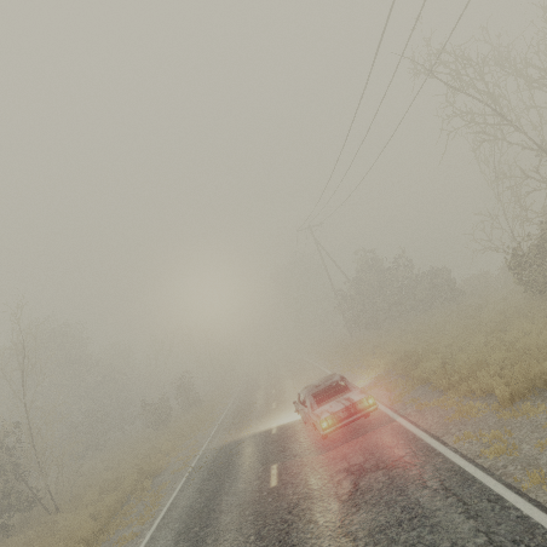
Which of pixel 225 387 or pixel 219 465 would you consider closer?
pixel 219 465

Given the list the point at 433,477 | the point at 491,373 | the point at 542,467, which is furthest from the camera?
the point at 491,373

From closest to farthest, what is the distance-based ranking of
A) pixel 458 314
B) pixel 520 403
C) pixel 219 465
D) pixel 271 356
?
1. pixel 520 403
2. pixel 219 465
3. pixel 458 314
4. pixel 271 356

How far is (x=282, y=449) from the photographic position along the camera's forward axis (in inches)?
452

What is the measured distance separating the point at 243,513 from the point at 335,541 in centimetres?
317

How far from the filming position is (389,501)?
6185mm

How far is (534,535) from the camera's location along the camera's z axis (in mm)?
4235

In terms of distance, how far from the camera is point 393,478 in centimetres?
690

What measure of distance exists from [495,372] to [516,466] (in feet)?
14.6

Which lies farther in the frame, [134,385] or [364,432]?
[134,385]

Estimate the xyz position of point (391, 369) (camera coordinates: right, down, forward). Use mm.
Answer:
(5396, 4457, 17075)

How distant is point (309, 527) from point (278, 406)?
12464 mm

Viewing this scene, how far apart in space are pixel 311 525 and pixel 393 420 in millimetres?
4501

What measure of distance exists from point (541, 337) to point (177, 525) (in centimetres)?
1131

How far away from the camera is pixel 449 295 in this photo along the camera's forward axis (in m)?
29.0

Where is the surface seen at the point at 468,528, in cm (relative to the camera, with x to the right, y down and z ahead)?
(261, 341, 478)

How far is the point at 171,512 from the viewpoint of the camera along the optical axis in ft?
34.9

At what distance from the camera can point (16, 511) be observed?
56.5ft

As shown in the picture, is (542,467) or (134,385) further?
(134,385)

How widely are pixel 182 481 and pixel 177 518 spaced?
383 cm

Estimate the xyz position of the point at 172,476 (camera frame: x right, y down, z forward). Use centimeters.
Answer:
(-412, 840, 1549)

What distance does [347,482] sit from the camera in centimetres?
750
